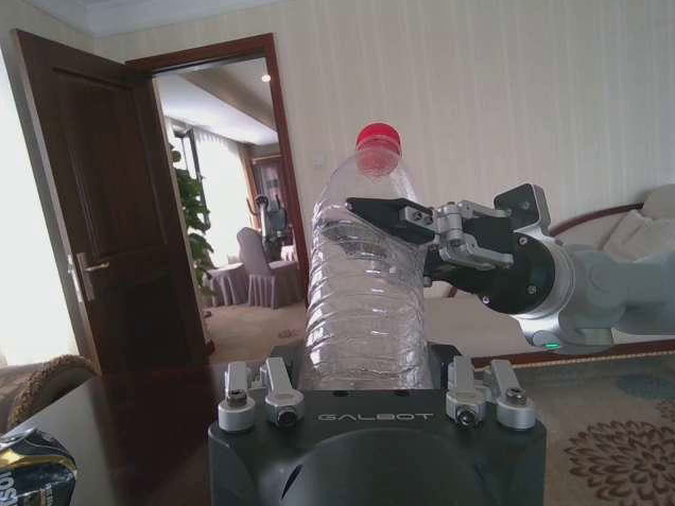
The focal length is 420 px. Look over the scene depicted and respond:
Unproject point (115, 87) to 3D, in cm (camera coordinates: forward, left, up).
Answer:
(230.4, 122.4, 91.3)

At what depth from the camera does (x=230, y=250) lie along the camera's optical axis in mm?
3958

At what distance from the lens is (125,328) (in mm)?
2203

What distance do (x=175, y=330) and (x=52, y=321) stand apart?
0.694 metres

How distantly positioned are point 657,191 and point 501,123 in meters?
0.941

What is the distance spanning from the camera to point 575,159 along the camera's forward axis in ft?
7.701

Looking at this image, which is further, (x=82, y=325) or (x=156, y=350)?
(x=156, y=350)

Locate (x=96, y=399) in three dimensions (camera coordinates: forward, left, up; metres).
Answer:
(0.706, 0.411, -0.249)

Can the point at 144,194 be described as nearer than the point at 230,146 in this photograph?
Yes

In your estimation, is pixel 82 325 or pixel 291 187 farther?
pixel 291 187

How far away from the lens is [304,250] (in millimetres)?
2604

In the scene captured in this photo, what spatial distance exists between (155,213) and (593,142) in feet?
8.428

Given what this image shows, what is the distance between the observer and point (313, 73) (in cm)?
240.7

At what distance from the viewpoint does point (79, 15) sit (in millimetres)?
2377

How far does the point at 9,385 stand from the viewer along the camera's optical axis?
109.8cm

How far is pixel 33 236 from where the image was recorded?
6.463 ft

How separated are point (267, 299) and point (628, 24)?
10.367ft

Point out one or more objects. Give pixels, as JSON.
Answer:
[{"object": "bottle", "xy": [368, 306]}]
